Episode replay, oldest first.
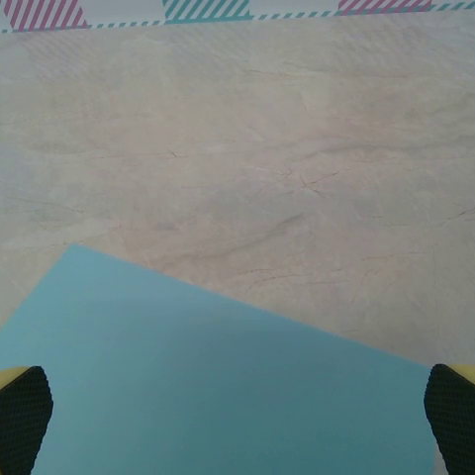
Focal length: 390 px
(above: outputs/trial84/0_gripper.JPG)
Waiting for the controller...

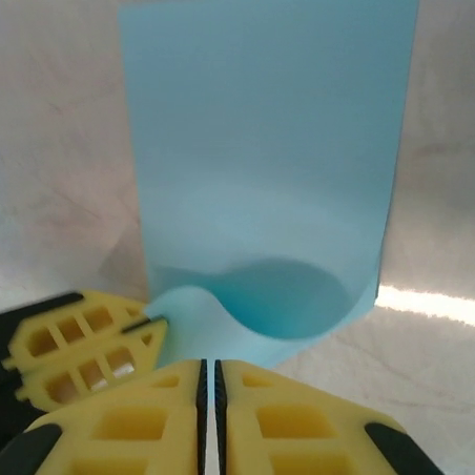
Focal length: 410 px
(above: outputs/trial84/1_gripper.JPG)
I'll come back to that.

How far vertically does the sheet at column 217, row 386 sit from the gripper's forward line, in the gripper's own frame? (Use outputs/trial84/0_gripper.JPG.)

53 mm down

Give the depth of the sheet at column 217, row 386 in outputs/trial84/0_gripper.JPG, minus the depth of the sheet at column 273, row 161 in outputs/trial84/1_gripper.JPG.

24 mm

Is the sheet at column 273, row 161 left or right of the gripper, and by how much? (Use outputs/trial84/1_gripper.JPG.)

21 mm right

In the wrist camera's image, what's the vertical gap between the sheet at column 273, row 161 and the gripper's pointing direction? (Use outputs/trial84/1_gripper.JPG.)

31 mm up

